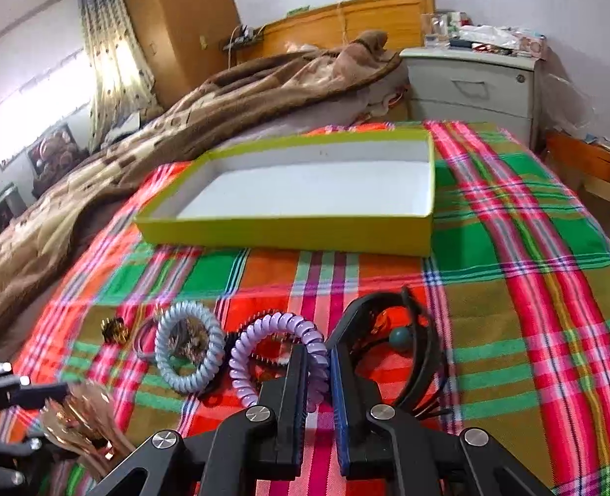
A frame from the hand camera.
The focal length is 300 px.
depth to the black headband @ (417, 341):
4.6 inches
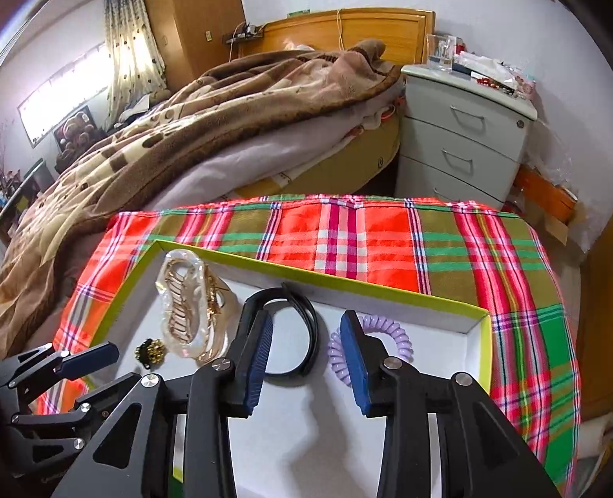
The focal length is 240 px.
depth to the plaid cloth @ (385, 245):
7.7 inches
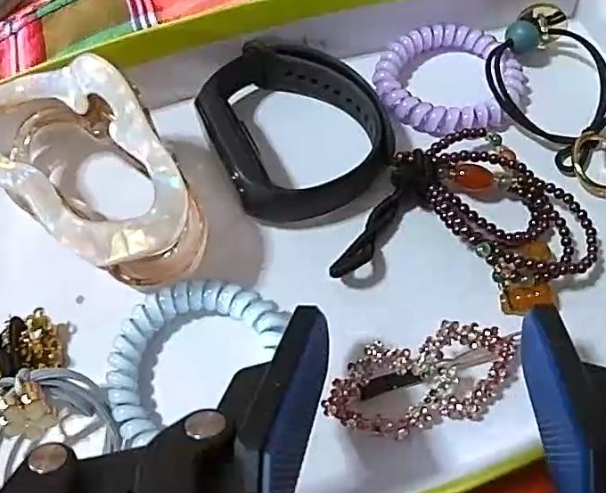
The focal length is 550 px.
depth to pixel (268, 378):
3.9 inches
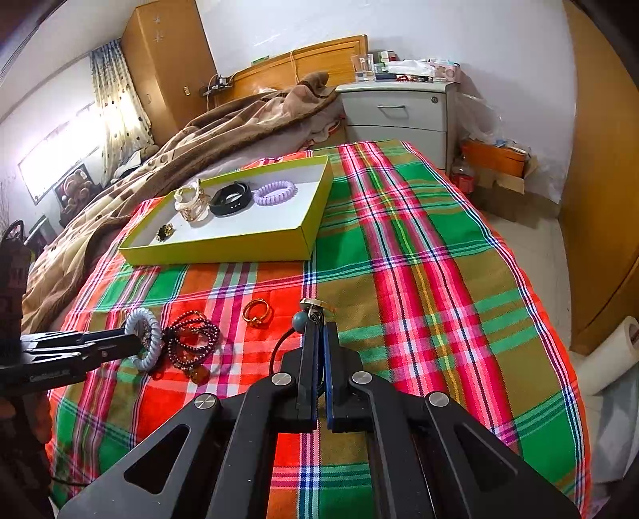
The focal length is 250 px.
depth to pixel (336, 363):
3.4 inches
